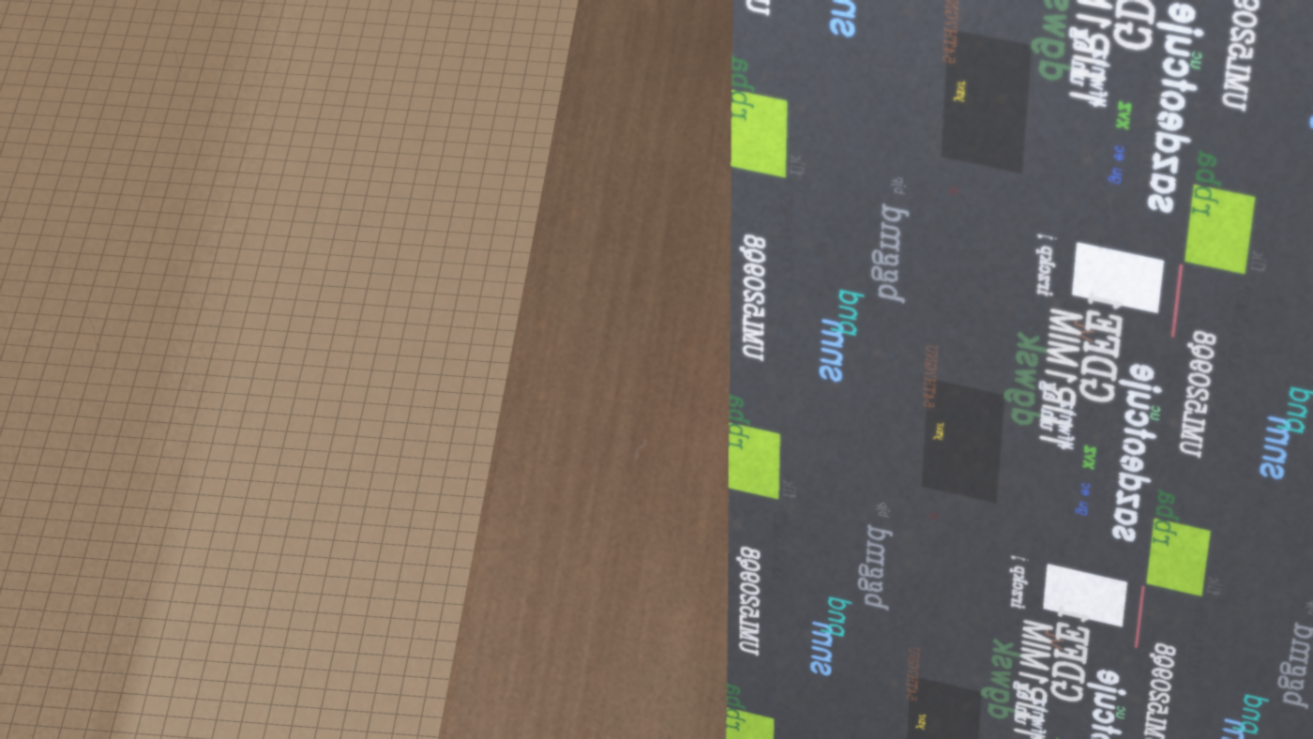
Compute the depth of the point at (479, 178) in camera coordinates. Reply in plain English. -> Approximately 2.055m.
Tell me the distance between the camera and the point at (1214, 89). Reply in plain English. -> Depth: 0.654m.
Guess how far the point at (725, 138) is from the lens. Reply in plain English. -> Estimated at 1.010m.
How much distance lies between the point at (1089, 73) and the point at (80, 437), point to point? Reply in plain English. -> roughly 1.314m
